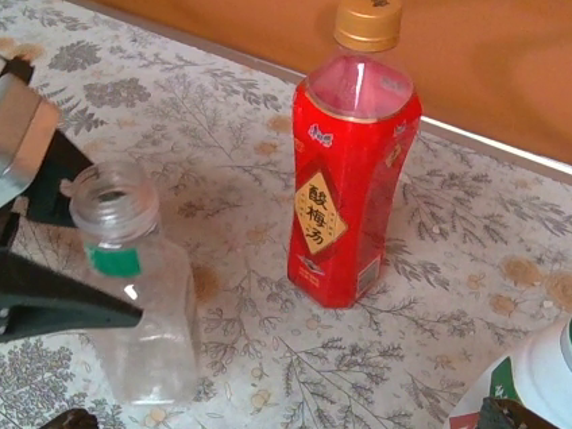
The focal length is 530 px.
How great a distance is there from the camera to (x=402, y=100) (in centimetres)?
27.0

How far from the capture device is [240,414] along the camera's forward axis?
0.335 meters

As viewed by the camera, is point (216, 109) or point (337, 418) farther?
point (216, 109)

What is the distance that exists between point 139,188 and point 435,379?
0.772 ft

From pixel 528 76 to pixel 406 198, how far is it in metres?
0.166

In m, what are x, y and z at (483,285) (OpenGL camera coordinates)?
(0.154, -0.055, -0.406)

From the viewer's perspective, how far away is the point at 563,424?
0.178 metres

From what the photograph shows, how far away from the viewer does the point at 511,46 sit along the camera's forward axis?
1.591 feet

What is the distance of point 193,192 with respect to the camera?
468 mm

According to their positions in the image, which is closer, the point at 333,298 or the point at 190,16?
the point at 333,298

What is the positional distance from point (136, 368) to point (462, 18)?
16.23 inches

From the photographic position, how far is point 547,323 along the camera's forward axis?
1.261 feet

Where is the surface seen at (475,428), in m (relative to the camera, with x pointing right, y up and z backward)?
(0.082, -0.092, -0.221)

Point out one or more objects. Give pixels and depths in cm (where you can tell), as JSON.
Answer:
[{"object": "short clear bottle", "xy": [132, 296]}, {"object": "white bottle", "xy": [568, 397], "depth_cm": 17.5}, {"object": "gold cap", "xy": [367, 19], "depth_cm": 24.1}, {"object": "red bottle", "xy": [346, 188], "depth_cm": 29.2}]

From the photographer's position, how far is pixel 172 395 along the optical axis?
334mm

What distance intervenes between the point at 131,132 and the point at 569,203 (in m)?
0.413

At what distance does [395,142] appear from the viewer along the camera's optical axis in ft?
0.919

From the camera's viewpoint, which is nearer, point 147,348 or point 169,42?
point 147,348
